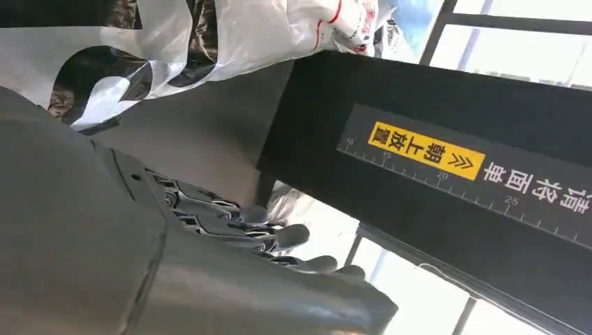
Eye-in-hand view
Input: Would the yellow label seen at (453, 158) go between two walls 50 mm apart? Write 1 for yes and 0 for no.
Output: 1
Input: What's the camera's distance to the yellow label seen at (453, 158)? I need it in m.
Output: The depth is 0.233 m.
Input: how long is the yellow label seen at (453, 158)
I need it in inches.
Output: Around 3.6 in, longest side.
